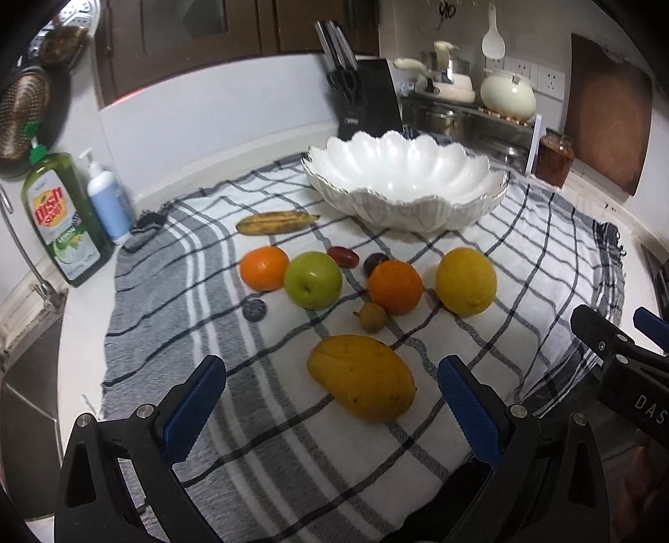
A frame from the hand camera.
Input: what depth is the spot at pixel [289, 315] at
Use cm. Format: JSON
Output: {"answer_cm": 22.0}
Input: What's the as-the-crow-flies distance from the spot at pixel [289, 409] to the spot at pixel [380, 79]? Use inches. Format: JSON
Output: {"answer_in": 24.7}
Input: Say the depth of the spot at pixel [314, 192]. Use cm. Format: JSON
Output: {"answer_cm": 38.5}
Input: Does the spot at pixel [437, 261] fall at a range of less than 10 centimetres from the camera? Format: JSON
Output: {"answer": false}
